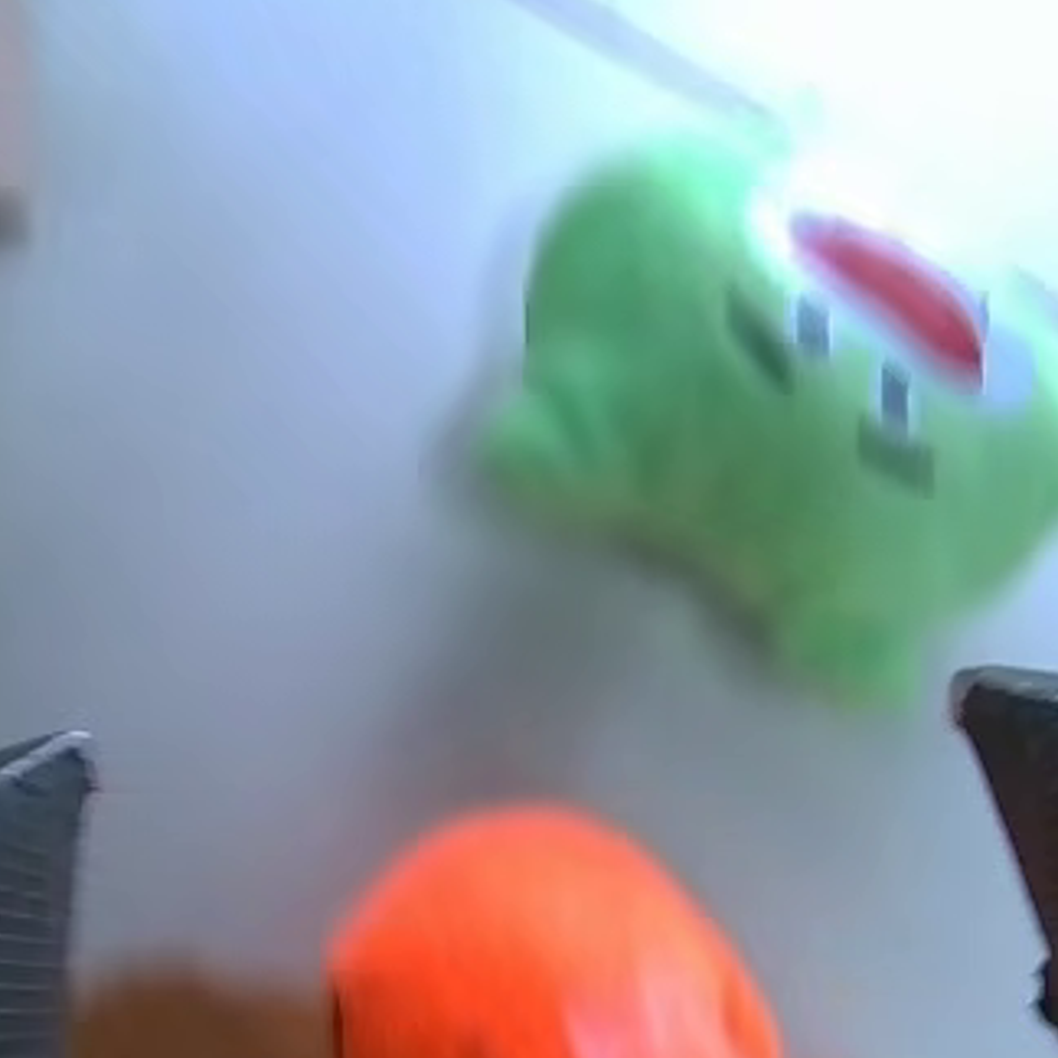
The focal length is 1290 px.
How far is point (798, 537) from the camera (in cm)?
19.4
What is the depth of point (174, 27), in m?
0.23
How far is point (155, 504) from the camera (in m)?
0.20
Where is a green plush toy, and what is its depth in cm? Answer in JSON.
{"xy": [762, 396], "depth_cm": 19.6}
